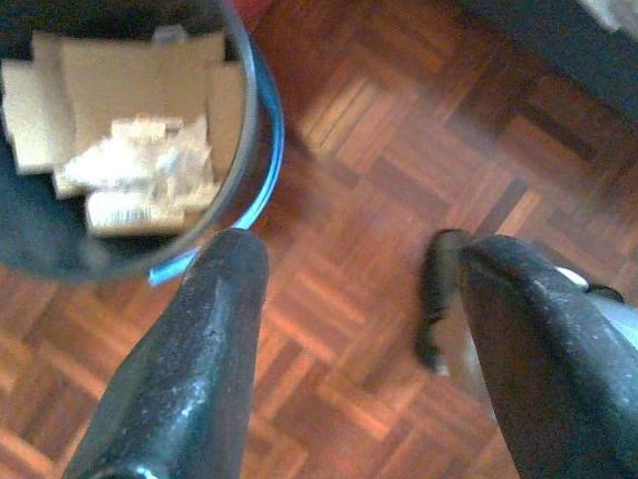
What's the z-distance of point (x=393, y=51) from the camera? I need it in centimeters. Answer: Approximately 62.7 centimeters.
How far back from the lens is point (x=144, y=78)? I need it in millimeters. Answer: 514 millimeters from the camera.
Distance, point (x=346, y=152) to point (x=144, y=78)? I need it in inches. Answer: Looks like 10.7 inches.
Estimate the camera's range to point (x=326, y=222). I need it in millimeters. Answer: I'd say 639 millimeters.
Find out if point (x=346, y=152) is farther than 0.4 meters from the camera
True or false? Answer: True.
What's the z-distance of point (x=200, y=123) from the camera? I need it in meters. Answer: About 0.496 meters.
